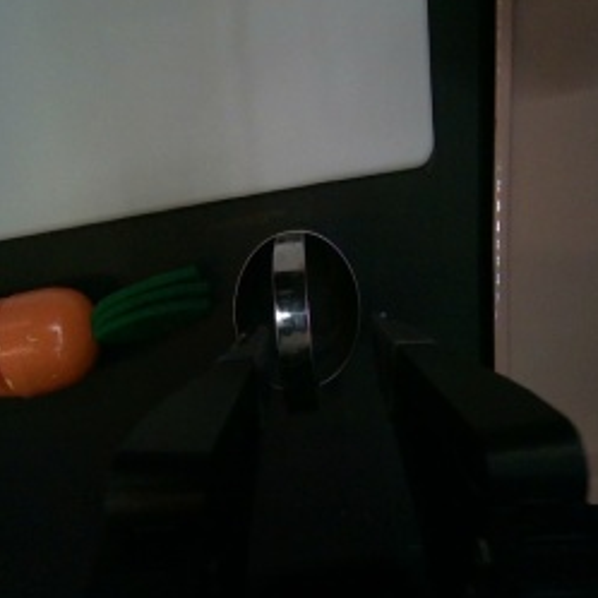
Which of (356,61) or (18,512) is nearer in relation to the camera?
(356,61)

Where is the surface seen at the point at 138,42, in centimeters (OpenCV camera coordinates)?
(-7.9, -9.5, 18.4)

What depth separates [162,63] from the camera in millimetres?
185

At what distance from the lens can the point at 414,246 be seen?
0.196 meters

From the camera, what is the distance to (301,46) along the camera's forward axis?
184 millimetres

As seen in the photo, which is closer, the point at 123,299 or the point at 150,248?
the point at 123,299

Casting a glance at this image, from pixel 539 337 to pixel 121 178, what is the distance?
8.99 inches

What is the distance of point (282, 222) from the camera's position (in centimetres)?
19.4

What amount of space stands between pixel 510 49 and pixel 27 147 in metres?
0.241

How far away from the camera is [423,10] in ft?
0.600

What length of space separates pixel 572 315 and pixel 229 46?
208mm

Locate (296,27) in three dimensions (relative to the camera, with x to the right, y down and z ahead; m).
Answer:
(-0.001, -0.100, 0.183)

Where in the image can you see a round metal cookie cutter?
[289, 296]

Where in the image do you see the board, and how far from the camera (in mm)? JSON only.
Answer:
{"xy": [212, 97], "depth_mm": 186}

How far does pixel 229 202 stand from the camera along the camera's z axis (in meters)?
0.193

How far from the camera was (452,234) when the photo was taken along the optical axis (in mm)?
196

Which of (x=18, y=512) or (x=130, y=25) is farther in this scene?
(x=18, y=512)

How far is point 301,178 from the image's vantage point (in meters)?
0.190

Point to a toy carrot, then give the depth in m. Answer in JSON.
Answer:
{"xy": [44, 337], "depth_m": 0.171}

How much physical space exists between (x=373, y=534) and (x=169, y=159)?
189 millimetres
